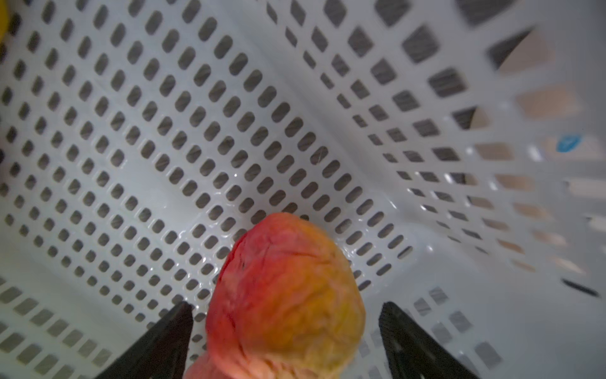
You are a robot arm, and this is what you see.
Robot, how far are your fingertips from the perforated white basket at column 164, row 130?
Answer:
105 mm.
How do I reposition the tool tip sideways and up or down so it's aimed at the wrinkly round peach at column 282, row 272?
Answer:
4 mm to the left and 28 mm up.
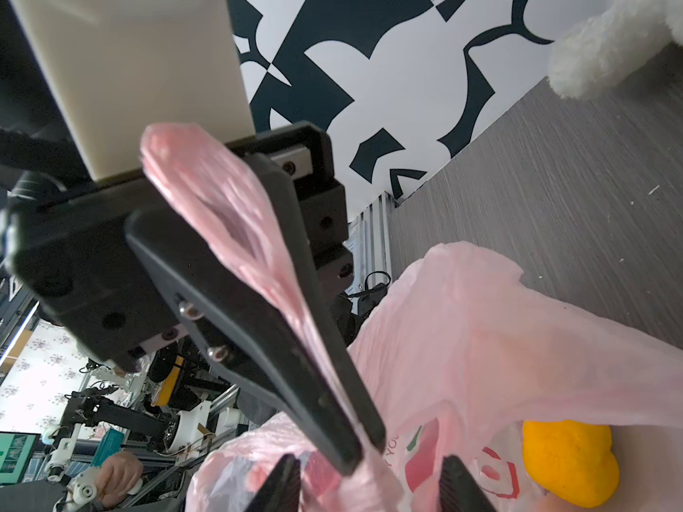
Robot, how far are your fingertips from the peach at column 567, row 461?
Answer:
182 mm.
